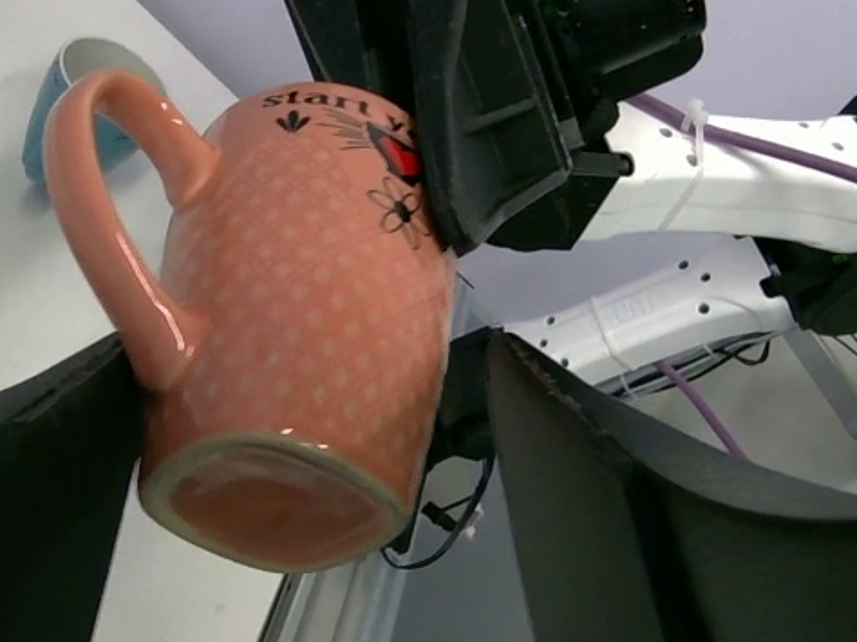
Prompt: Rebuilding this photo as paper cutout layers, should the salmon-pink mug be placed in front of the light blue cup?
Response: yes

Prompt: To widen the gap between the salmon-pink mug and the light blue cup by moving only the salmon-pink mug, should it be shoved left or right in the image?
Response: right

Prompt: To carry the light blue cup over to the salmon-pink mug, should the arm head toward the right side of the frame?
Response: yes

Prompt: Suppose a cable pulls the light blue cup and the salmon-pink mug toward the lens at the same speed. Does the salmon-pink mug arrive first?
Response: yes

